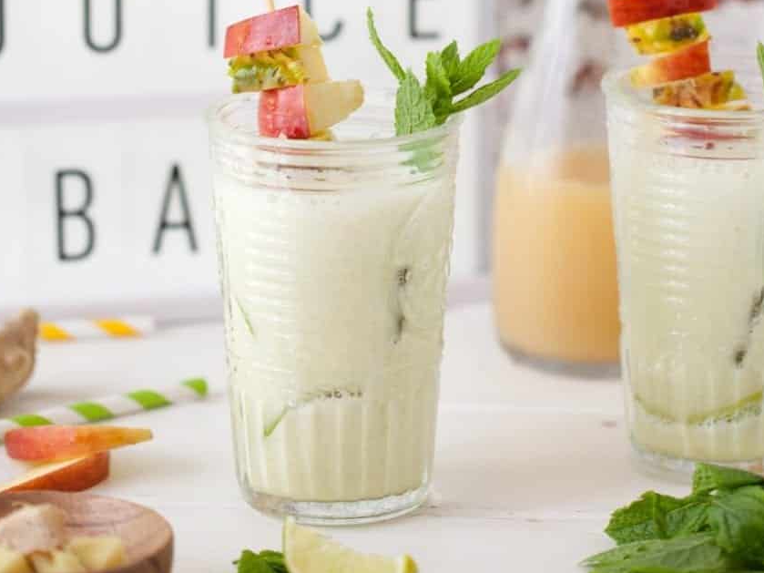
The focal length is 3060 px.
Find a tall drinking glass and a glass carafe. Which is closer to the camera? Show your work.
Tall drinking glass: at (334, 309), depth ≈ 98.0 cm
Glass carafe: at (577, 55), depth ≈ 113.5 cm
Compare the depths: 98.0 < 113.5
Answer: tall drinking glass
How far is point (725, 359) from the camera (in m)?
1.01
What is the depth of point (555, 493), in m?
1.02
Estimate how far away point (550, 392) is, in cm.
112.3
